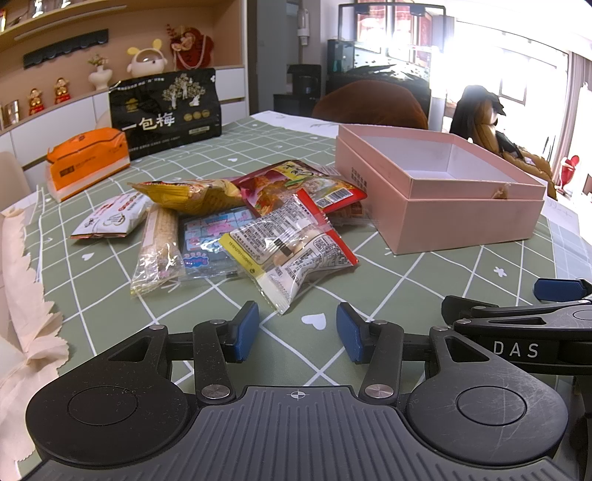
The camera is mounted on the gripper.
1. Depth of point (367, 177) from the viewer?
0.252m
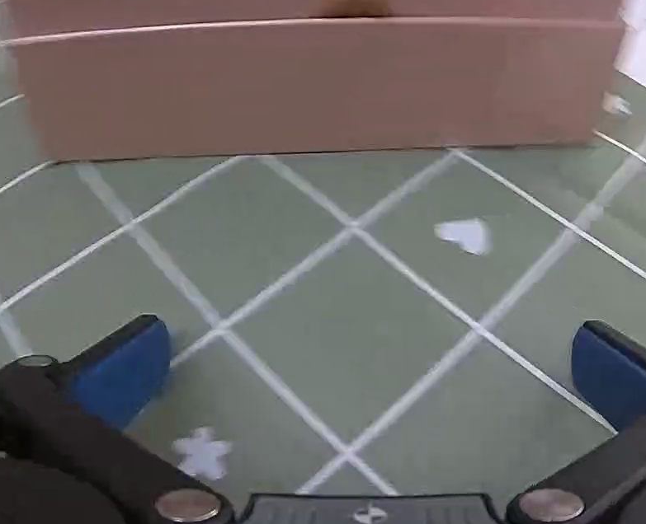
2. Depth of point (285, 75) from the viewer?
0.182m
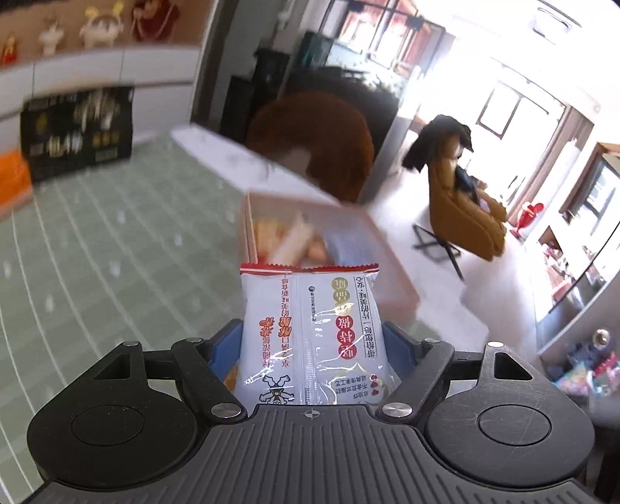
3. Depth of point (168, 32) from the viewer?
1.063m
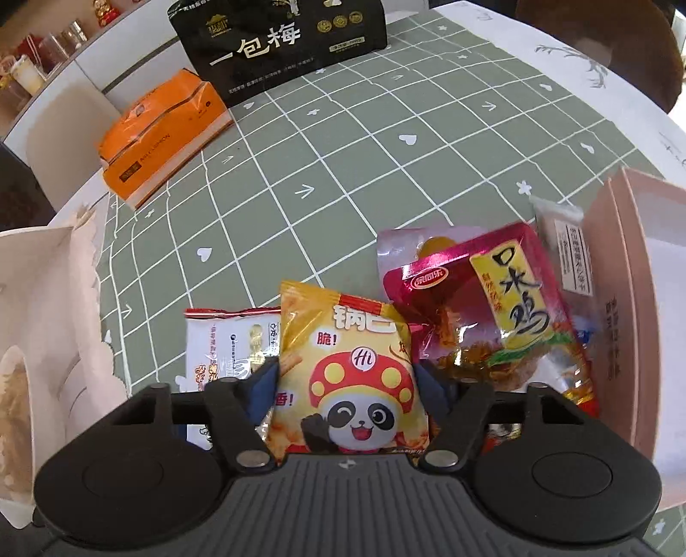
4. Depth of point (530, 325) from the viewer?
0.147m
